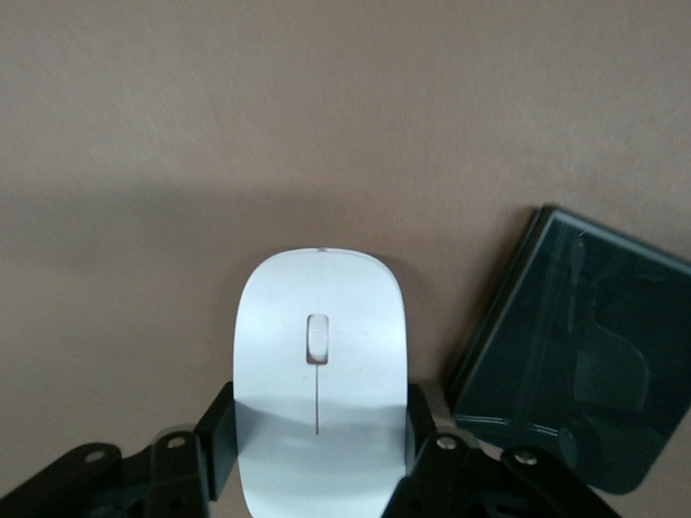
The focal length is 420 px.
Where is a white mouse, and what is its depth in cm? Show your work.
Position in the image: (320, 360)
Endpoints: (234, 383), (406, 383)
Span in pixels = 406 − 234 = 172 px
Physical span ≈ 5.4 cm
Depth = focal length × physical span ÷ span in pixels = 420 × 5.4 ÷ 172 = 13.2 cm
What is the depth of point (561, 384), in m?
0.139
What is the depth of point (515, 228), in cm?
14.7
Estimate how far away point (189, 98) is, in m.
0.148
